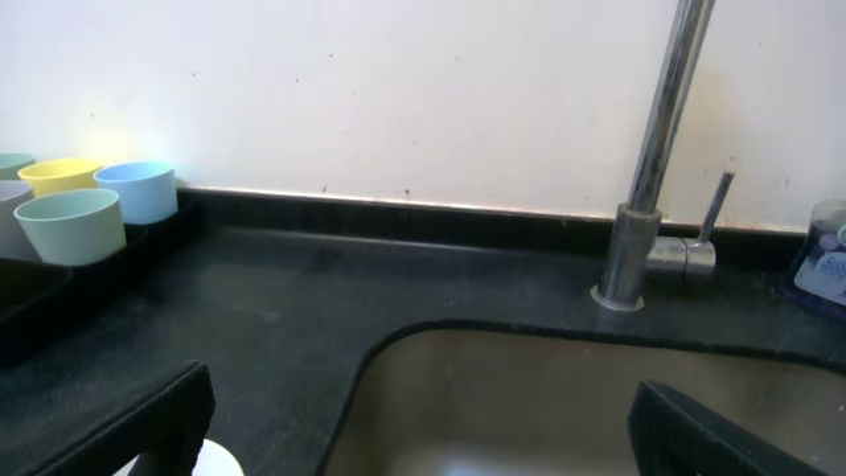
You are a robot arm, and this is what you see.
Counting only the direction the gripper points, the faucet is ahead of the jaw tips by 24.9cm.
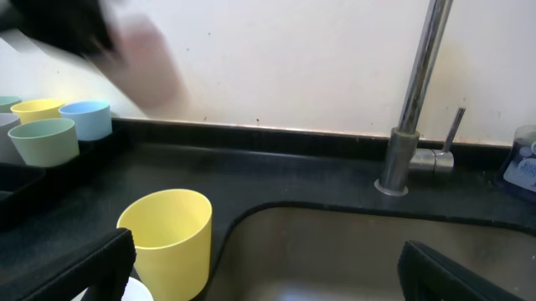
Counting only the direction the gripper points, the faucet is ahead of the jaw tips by 24.9cm.
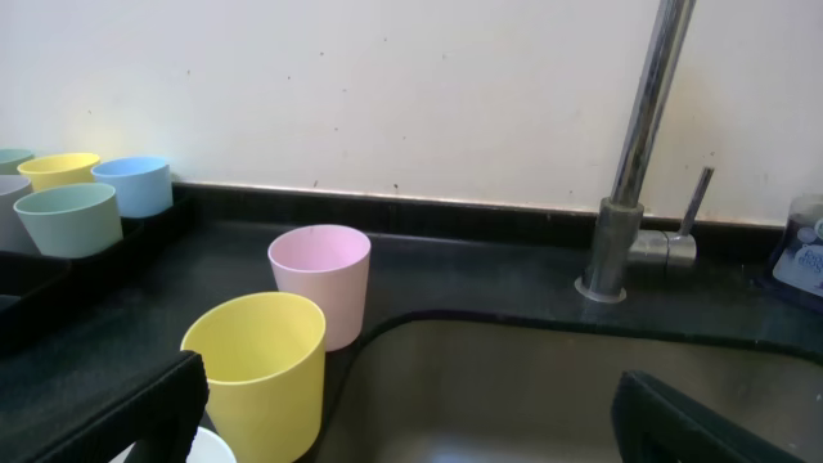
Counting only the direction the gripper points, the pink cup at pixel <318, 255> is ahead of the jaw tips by 22.1cm.
